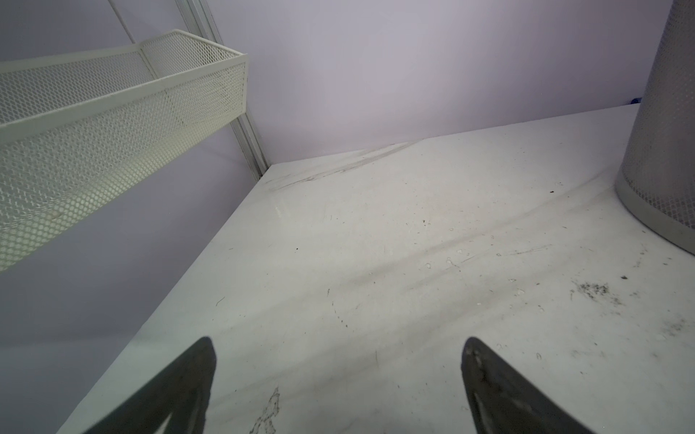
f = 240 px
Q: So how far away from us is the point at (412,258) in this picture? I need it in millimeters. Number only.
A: 240
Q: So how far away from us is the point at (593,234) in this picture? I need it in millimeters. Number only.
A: 209
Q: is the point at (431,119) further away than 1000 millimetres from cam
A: No.
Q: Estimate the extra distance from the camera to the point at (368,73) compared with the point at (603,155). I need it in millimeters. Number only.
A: 147
